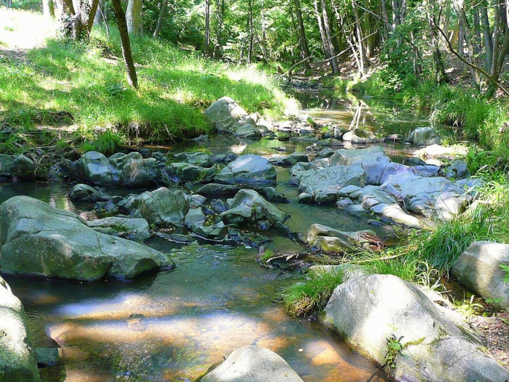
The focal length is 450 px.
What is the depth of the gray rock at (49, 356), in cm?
299.2
